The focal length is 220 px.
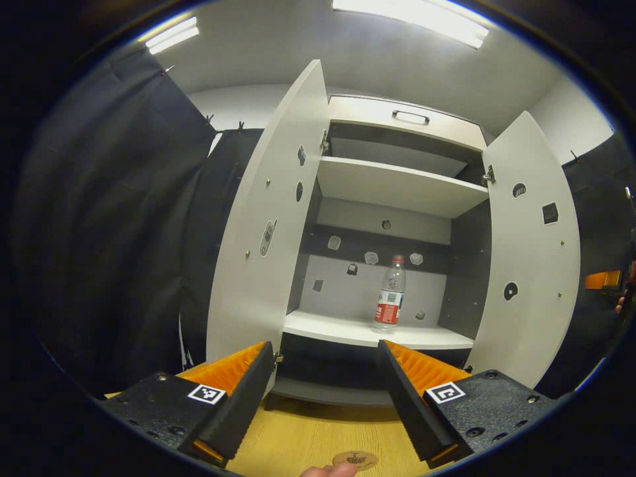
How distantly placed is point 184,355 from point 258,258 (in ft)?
3.117

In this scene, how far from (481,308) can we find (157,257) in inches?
42.97

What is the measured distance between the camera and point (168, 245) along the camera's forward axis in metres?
0.732

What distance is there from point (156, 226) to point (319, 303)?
28.27 inches

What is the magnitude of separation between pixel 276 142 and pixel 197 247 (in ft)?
2.594

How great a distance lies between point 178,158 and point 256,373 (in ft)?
3.323

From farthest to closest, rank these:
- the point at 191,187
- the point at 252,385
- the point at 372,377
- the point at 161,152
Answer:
the point at 191,187
the point at 161,152
the point at 372,377
the point at 252,385

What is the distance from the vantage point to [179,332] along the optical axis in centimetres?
72.1

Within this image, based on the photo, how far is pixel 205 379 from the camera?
7.7 cm

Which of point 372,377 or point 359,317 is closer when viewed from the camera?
point 372,377

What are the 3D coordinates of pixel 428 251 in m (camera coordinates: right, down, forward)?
(0.379, 0.050, 0.658)

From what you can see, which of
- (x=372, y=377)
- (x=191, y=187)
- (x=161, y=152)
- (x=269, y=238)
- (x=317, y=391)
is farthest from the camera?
(x=191, y=187)

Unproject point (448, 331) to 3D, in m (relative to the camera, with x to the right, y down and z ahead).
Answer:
(0.384, 0.315, 0.486)

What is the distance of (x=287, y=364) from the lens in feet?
1.780

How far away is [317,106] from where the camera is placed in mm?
355

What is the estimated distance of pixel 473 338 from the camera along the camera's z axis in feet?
1.199

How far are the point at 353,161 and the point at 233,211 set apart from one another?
1.226ft

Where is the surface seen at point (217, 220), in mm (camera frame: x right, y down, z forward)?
(-457, -95, 886)

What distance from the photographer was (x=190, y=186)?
85.1 centimetres

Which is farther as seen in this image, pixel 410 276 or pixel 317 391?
pixel 410 276

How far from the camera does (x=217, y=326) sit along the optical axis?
0.175 meters

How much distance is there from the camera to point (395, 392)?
0.274 feet

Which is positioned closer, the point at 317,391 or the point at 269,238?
the point at 269,238
